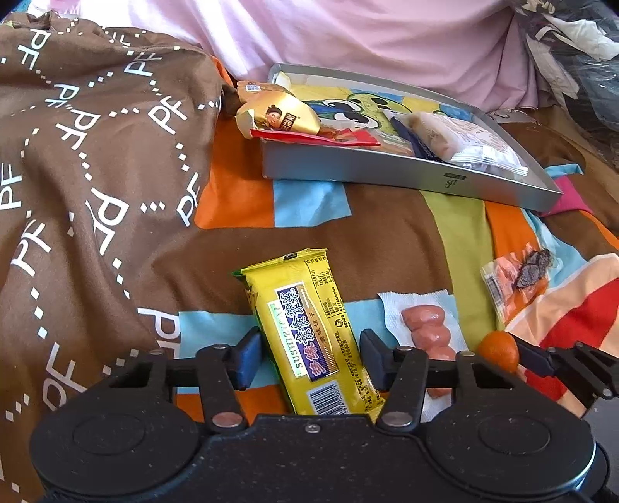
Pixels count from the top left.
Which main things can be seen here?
Packaged snacks, a grey tray, patterned fabric, black gripper
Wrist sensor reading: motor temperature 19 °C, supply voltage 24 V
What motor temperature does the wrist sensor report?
19 °C
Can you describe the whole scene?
A black gripper reaches over a colourful patterned cloth, with its two fingers on either side of a yellow packet. Other wrapped items lie nearby, and a grey tray holding more packages sits further back. Brown fabric with white lettering covers the left side, and pink fabric is at the back.
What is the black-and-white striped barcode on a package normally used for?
Scanning to identify the product
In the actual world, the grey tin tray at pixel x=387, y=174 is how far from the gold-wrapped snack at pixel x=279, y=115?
9.9 centimetres
